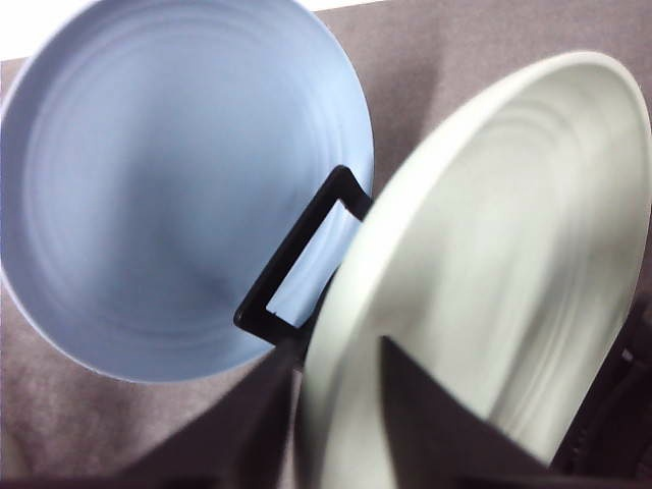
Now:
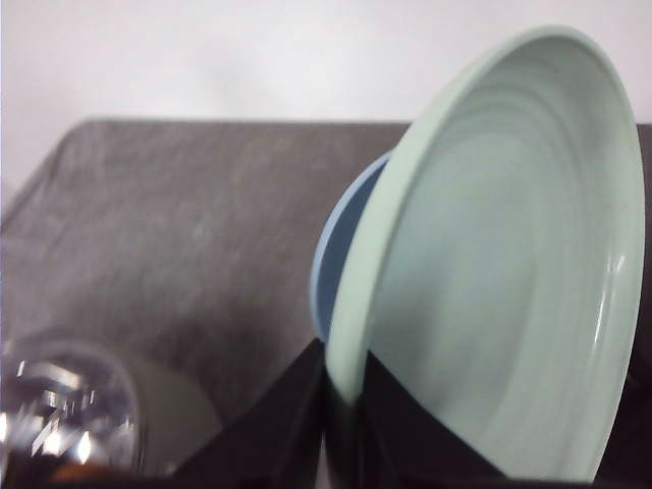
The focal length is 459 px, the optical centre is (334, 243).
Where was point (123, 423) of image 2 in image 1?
out of view
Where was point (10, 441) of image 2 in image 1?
out of view
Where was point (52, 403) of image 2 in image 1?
out of view
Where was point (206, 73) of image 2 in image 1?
out of view
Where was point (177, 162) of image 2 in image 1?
out of view
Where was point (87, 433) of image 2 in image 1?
out of view
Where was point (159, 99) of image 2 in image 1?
out of view
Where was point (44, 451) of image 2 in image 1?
out of view
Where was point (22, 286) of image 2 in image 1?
out of view
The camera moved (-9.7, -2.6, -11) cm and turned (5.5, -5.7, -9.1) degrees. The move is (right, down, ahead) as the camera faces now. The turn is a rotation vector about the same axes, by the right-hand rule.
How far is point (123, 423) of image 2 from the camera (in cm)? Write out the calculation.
Same point in image 1: out of view, so can't triangulate
Estimated depth ≈ 43.5 cm
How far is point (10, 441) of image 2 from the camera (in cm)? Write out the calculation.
Same point in image 1: out of view, so can't triangulate
Estimated depth ≈ 42.3 cm
